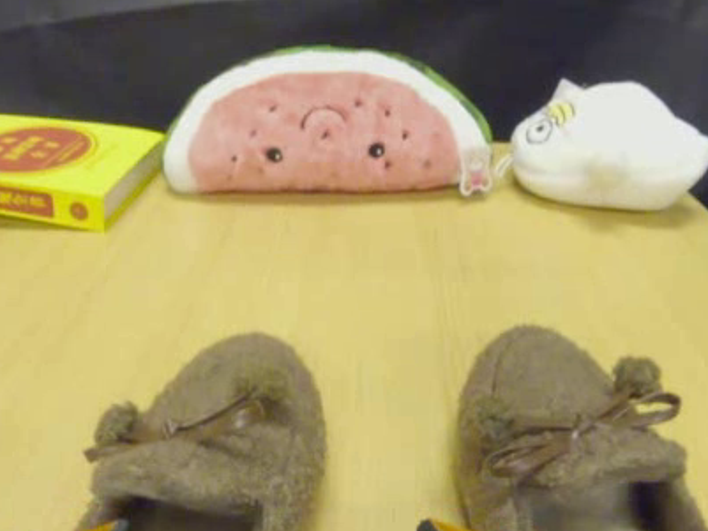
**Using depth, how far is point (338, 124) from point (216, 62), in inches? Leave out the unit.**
14.4

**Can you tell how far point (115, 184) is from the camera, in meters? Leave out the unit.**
0.481

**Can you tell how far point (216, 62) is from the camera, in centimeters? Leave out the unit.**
75.3

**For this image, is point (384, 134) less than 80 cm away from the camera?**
yes

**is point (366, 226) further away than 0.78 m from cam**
no

